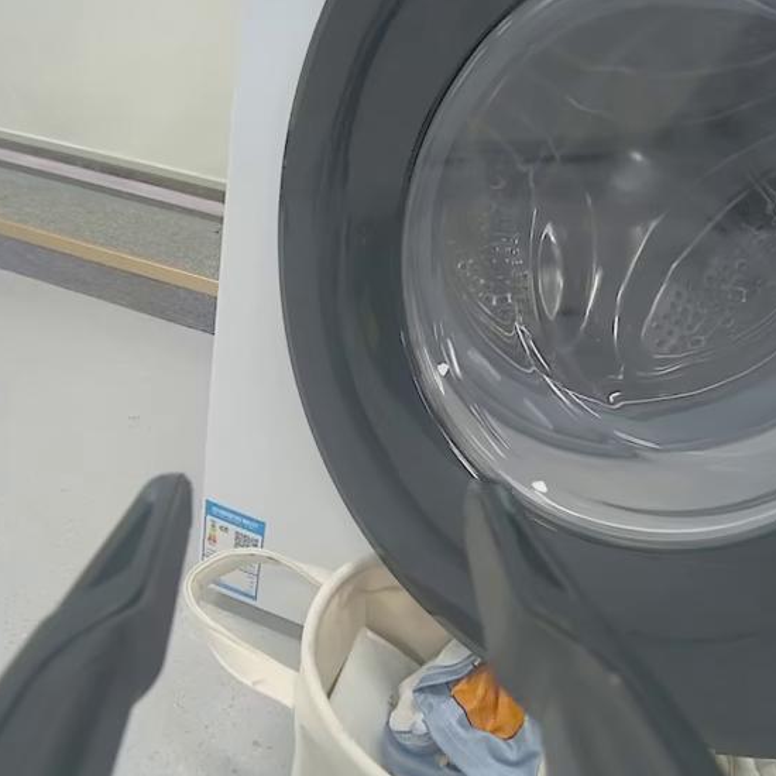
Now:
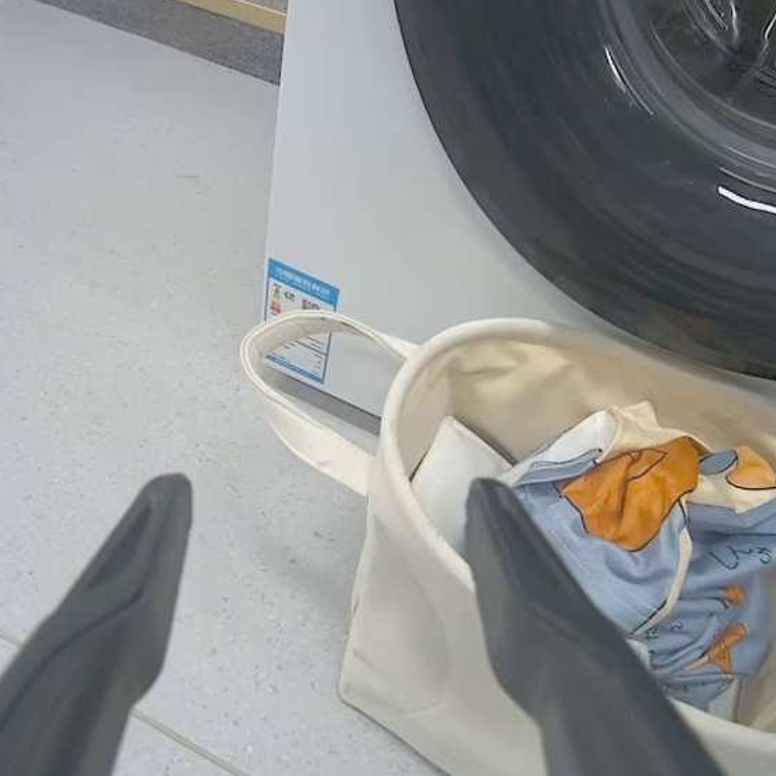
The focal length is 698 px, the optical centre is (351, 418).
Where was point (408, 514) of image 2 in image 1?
[327, 725]
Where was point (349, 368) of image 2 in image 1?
[277, 588]
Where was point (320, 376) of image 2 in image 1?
[254, 594]
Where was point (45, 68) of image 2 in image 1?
[4, 325]
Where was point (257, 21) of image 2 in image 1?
[190, 285]
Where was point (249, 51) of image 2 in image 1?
[183, 308]
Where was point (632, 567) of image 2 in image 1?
[508, 752]
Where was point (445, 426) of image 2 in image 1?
[359, 637]
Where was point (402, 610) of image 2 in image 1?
out of view
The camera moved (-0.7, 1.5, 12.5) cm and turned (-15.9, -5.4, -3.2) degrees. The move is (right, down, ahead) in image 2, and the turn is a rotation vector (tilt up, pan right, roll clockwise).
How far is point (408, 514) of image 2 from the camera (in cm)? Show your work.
Match in image 1: (327, 725)
Lens distortion: small
Without the rotation = (327, 725) rotated by (15.9, 5.4, 3.2) degrees = (382, 514)
Disparity in x = 382 − 408 = -26 px
Pixels from centre = 382 − 351 = 31 px
Depth = (focal length × move right − pixels from centre × move ahead) / disparity = (698 × (-0.7) − 31 × 12.5) / (-26) = (-488.6 − 387.5) / (-26) = -876.1 / (-26) = 33.7 cm
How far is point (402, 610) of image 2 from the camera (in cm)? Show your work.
Match in image 1: out of view, so can't triangulate
Depth by eye ≈ 38.6 cm
